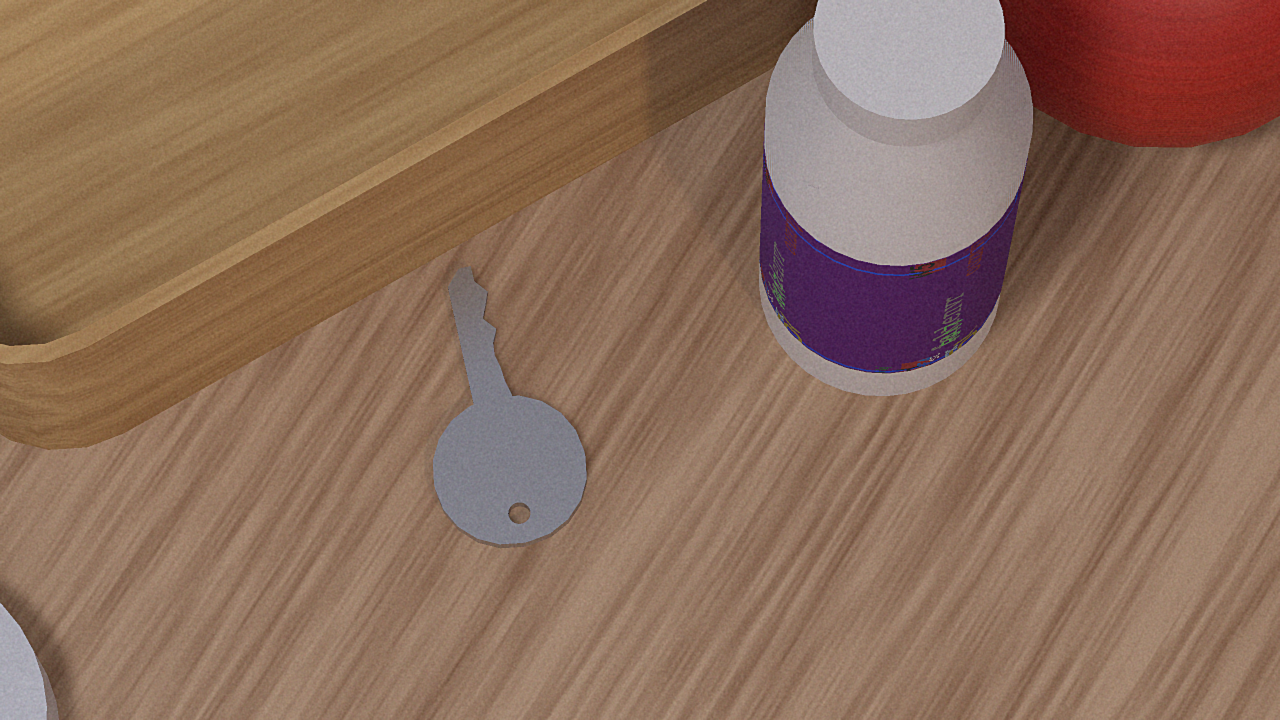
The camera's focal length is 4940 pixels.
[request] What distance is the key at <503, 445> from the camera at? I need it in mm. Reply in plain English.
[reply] Along the camera's viewing axis, the key at <503, 445> is 889 mm out.
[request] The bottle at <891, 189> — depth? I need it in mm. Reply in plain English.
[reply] Seen from the camera, the bottle at <891, 189> lies at a depth of 795 mm.
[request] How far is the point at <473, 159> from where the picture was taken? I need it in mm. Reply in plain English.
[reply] The photo places the point at <473, 159> at a depth of 865 mm.
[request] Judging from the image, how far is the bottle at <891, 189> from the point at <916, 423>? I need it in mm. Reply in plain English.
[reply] The straight-line distance between the bottle at <891, 189> and the point at <916, 423> is 105 mm.
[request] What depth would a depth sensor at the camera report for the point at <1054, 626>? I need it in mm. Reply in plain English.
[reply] The depth at the point at <1054, 626> is 882 mm.
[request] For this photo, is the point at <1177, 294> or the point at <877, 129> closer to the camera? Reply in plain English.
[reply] When the point at <1177, 294> and the point at <877, 129> are compared by distance to the camera, the closer is the point at <877, 129>.
